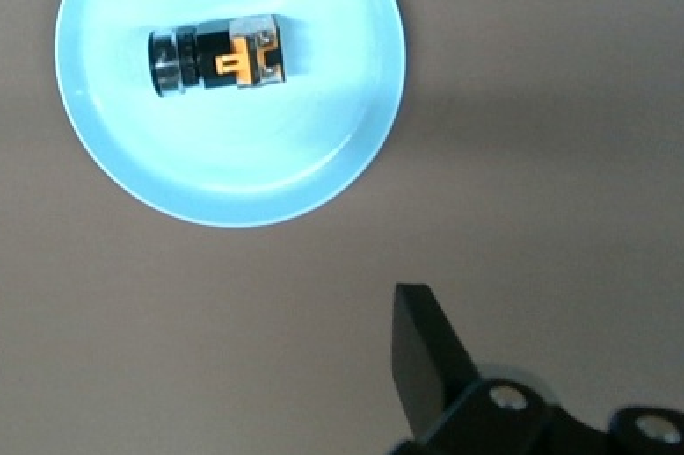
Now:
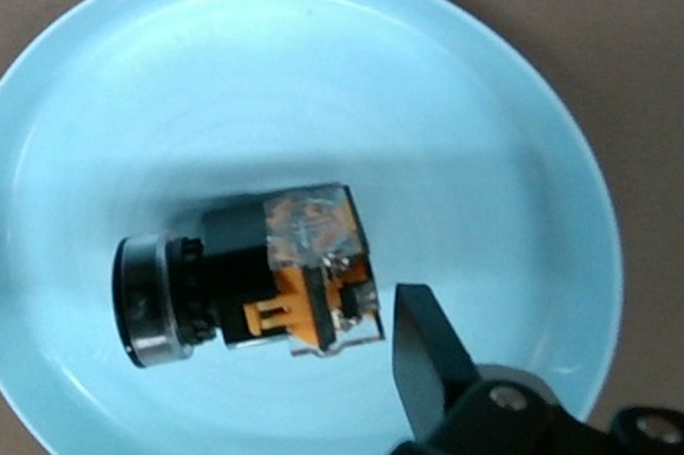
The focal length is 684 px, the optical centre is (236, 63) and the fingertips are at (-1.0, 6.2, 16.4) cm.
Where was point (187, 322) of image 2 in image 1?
[185, 68]
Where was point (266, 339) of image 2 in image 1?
[225, 81]
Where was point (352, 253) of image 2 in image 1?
[271, 34]
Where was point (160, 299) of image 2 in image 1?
[173, 54]
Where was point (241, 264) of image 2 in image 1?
[215, 38]
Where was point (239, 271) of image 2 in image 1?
[214, 41]
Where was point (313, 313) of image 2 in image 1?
[250, 63]
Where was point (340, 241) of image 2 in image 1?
[266, 28]
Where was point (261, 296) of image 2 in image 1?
[224, 52]
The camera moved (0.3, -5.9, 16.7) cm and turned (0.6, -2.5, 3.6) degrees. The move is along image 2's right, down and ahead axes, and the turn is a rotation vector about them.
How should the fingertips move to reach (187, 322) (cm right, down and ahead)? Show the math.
In image 1: (185, 68)
Lens distortion: small
With the camera's turn undone = (185, 68) rotated by (-0.6, 2.5, -3.6) degrees = (216, 77)
Parallax in y = 77 - 322 = -245 px
Pixels from centre = 77 - 63 = 14 px
Depth = (focal length * move down - pixels from centre * move ahead) / parallax = (684 * (-5.9) - 14 * 16.7) / (-245) = (-4035.6 - 233.8) / (-245) = -4269.4 / (-245) = 17.4 cm
Right of the camera = (x - centre x) * depth / focal length = (187 - 236) * 17.4 / 684 = -1.2 cm
Down from the camera = (y - centre y) * depth / focal length = (322 - 63) * 17.4 / 684 = 6.6 cm
From the fingertips = (right, down, depth) - fingertips = (-1.2, 6.6, 17.4) - (-1.0, 6.2, 16.4) = (-0.2, 0.4, 1.0) cm
Between the fingers? maybe
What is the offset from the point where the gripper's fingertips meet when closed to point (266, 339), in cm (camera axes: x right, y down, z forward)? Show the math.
In image 1: (225, 81)
Lens distortion: small
With the camera's turn undone = (225, 81) rotated by (-0.6, 2.5, -3.6) degrees = (256, 88)
Parallax in y = 88 - 339 = -251 px
Pixels from centre = 88 - 63 = 25 px
Depth = (focal length * move down - pixels from centre * move ahead) / parallax = (684 * (-5.9) - 25 * 16.7) / (-251) = (-4035.6 - 417.5) / (-251) = -4453.1 / (-251) = 17.7 cm
Right of the camera = (x - centre x) * depth / focal length = (266 - 236) * 17.7 / 684 = 0.8 cm
Down from the camera = (y - centre y) * depth / focal length = (339 - 63) * 17.7 / 684 = 7.1 cm
From the fingertips = (right, down, depth) - fingertips = (0.8, 7.1, 17.7) - (-1.0, 6.2, 16.4) = (1.8, 0.9, 1.3) cm
Between the fingers? maybe
